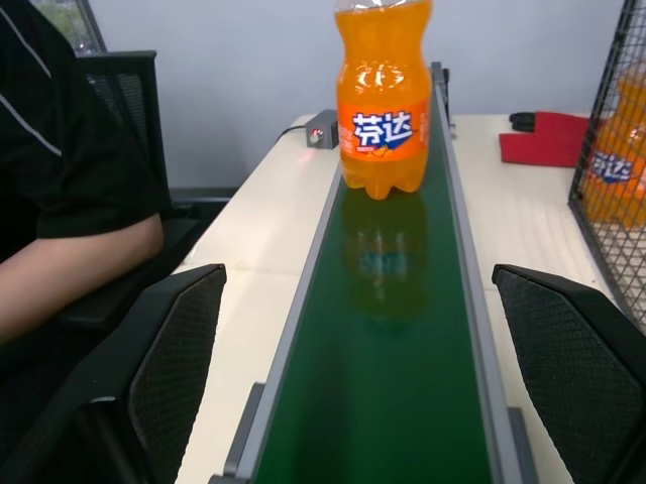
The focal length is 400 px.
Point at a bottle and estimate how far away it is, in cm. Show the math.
Location: (385, 85)
Opposite edges: (337, 99), (430, 99)
Span in pixels = 430 - 337 = 93 px
Physical span ~ 5.6 cm
Depth = focal length * physical span / span in pixels = 400 * 5.6 / 93 = 24.1 cm
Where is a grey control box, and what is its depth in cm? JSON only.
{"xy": [321, 130], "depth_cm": 54.1}
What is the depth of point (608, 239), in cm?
33.8
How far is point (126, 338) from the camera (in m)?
0.065
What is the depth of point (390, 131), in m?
0.239
